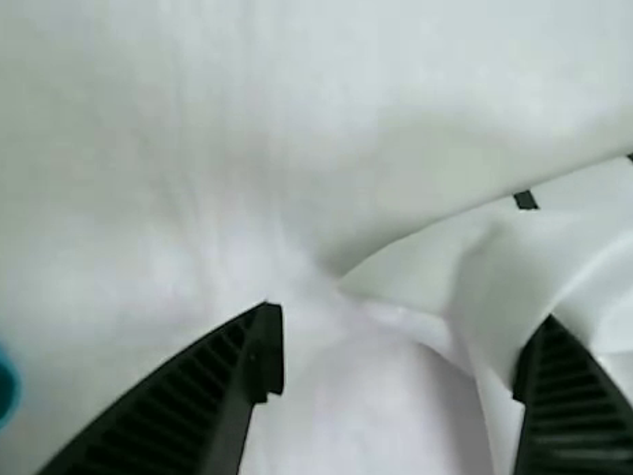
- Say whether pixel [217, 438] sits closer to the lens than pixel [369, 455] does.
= yes
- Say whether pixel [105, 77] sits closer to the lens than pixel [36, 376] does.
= yes
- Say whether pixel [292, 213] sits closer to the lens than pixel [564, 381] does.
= no
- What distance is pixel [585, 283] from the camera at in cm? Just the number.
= 12.8
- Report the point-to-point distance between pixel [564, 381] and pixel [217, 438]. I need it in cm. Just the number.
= 5.7
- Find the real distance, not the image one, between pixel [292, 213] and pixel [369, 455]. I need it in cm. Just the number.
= 6.9
